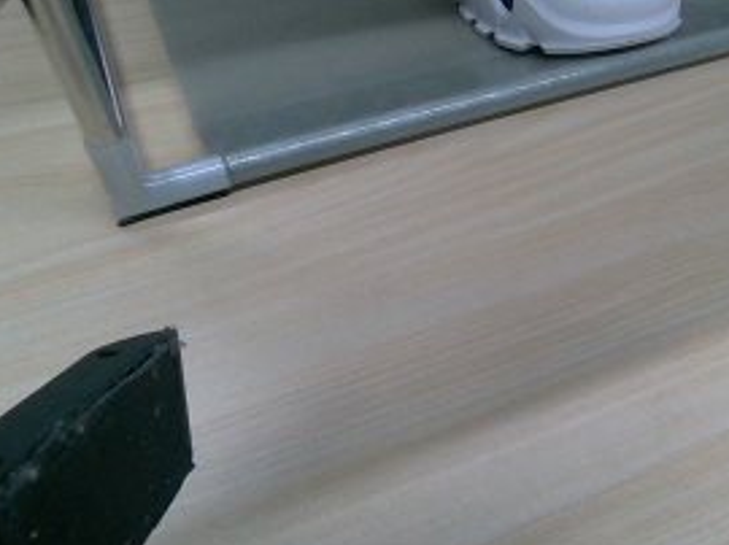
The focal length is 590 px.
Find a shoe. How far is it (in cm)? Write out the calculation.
Position in the image: (568, 25)
Edges: (473, 25), (676, 25)
Span in the image = 676 − 473 = 203 px
True span ≈ 8.0 cm
Depth = focal length × true span ÷ span in the image = 590 × 8.0 ÷ 203 = 23.3 cm
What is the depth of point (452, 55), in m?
0.233
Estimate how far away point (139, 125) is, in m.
0.209
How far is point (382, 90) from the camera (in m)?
0.218
